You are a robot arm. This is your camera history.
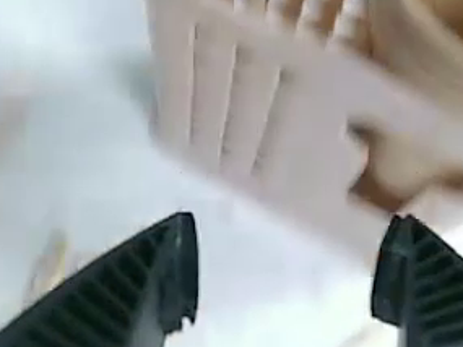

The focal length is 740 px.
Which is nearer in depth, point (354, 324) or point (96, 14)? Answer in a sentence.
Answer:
When point (354, 324) and point (96, 14) are compared by distance to the camera, the closer is point (354, 324).
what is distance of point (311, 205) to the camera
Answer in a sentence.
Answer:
Seen from the camera, point (311, 205) lies at a depth of 327 mm.
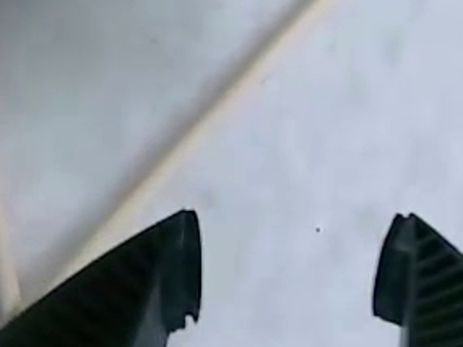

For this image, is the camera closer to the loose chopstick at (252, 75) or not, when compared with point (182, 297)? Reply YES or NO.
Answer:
NO
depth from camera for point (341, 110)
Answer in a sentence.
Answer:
The camera is separated from point (341, 110) by 193 mm.
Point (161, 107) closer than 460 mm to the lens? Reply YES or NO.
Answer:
YES
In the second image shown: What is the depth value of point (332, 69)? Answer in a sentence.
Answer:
From where the picture was taken, point (332, 69) is about 191 mm away.
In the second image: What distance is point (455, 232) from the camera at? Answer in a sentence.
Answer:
Looking through the camera, point (455, 232) is about 197 mm away.
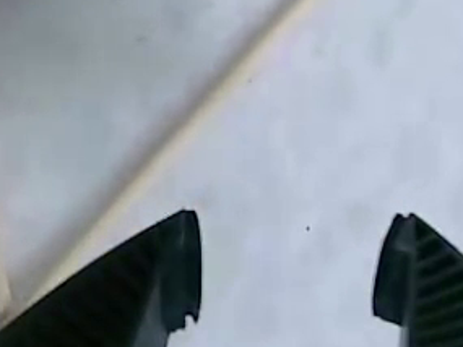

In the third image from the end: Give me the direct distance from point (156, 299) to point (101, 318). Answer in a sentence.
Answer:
distance from point (156, 299) to point (101, 318) is roughly 13 mm
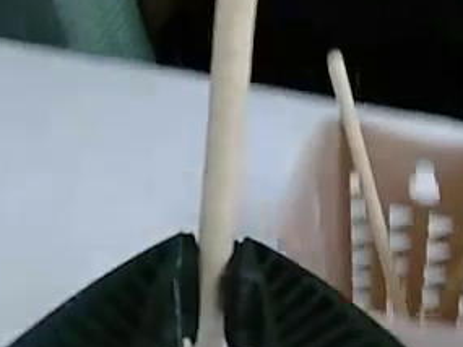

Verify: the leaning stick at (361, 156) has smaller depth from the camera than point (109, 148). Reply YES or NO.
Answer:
YES
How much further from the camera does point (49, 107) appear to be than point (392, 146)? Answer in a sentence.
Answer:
From the camera, point (49, 107) is more distant than point (392, 146) by 298 mm.
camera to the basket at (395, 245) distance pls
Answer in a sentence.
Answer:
Relative to the camera, the basket at (395, 245) sits at a depth of 299 mm.
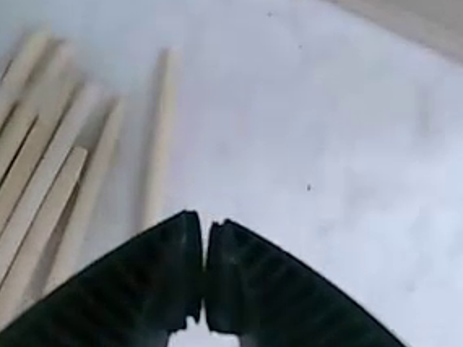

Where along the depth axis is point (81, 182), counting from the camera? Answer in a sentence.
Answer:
Relative to the camera, point (81, 182) sits at a depth of 207 mm.
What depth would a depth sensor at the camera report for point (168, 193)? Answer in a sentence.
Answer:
Judging by eye, point (168, 193) is 208 mm from the camera.
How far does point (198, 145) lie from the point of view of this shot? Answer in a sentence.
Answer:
The range from the camera to point (198, 145) is 212 mm.
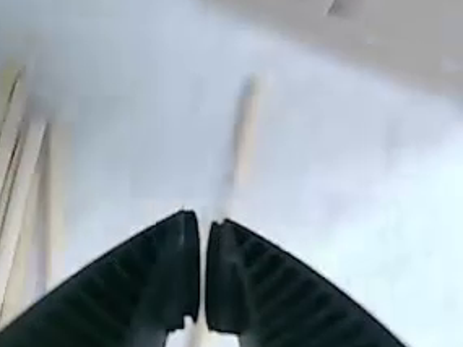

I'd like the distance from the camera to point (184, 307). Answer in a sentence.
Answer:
Point (184, 307) is at a depth of 129 mm.
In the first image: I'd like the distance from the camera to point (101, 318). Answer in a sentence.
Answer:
Relative to the camera, point (101, 318) sits at a depth of 105 mm.
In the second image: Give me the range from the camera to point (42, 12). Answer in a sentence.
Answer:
From the lens, point (42, 12) is about 189 mm away.
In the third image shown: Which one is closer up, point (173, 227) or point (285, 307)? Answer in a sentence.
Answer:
Point (173, 227) and point (285, 307) differ in depth, and the closer of them is point (173, 227).
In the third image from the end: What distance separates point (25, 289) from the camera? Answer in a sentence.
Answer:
The z-distance from the camera to point (25, 289) is 457 mm.
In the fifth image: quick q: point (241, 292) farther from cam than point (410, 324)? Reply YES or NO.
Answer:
NO
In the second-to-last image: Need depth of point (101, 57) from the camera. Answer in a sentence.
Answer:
Seen from the camera, point (101, 57) lies at a depth of 219 mm.
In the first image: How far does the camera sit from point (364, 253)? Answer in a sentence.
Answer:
The range from the camera to point (364, 253) is 340 mm.
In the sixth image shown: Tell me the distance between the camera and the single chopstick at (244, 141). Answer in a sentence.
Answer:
In camera coordinates, the single chopstick at (244, 141) has a depth of 267 mm.
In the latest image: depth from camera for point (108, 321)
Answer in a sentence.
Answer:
The range from the camera to point (108, 321) is 105 mm.
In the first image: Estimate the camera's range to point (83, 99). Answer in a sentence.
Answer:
Seen from the camera, point (83, 99) lies at a depth of 381 mm.
